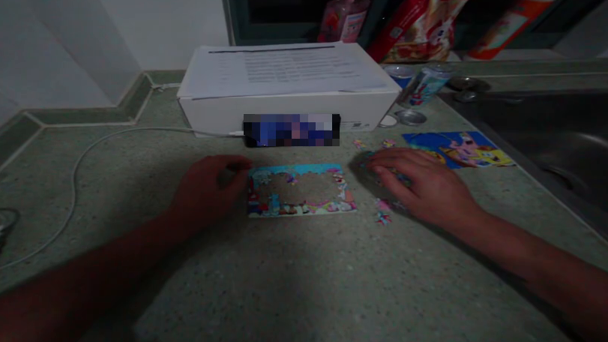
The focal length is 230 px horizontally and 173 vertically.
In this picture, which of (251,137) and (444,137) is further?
(444,137)

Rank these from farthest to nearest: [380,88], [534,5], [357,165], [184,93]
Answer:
[534,5]
[357,165]
[380,88]
[184,93]

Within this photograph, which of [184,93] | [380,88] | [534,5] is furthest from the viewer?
[534,5]

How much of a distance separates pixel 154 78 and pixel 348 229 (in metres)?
0.582

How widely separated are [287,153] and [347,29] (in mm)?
381

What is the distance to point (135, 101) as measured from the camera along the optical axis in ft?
1.363

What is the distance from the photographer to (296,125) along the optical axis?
15.00 inches

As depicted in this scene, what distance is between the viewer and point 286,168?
39.1cm

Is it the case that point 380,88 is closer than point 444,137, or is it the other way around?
point 380,88

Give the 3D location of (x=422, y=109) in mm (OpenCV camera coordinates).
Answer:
(253, -178, 522)

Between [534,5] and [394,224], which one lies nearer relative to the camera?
[394,224]

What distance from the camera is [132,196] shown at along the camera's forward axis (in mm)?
330

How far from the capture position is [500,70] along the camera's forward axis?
631 mm

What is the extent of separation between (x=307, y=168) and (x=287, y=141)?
0.220 ft

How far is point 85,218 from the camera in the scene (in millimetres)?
304

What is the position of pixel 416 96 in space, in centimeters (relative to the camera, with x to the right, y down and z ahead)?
(23.0, -20.5, 49.0)

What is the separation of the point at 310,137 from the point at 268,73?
161 mm

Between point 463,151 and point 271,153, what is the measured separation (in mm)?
339

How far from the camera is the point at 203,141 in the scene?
16.02 inches

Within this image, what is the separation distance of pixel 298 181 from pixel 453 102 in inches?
18.38

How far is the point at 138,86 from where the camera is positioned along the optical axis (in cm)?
42.0

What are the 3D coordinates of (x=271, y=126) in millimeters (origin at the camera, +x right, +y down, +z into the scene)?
(-54, -100, 381)

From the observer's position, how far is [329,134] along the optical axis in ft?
1.269
